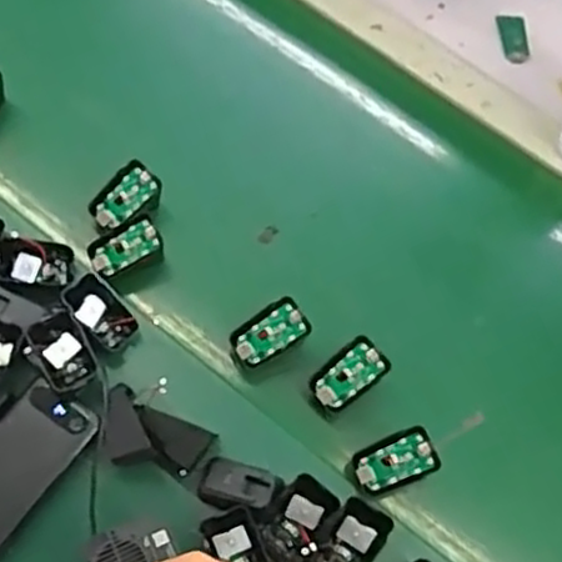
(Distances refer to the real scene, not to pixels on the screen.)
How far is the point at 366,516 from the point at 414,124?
18.51 inches

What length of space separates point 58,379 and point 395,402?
0.987 ft

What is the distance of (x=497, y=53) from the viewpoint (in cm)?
95.0

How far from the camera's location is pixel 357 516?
2.146ft

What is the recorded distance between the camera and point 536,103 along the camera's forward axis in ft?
3.002

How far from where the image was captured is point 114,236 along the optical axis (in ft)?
2.482

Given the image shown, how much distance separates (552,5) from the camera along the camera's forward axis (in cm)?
99.5

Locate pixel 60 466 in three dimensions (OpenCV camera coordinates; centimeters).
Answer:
(-18.7, 15.8, 65.8)

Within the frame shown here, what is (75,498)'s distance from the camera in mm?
652

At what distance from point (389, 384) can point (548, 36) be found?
18.87 inches

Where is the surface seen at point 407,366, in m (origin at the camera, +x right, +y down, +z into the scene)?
(0.115, 0.081, 0.743)

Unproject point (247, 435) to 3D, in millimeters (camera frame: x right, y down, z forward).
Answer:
(-30, 139, 704)

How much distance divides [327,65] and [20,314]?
45.1 centimetres

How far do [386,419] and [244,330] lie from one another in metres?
0.152

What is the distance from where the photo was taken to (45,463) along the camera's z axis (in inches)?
25.84

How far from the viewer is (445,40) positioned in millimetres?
953

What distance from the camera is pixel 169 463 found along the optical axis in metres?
0.676
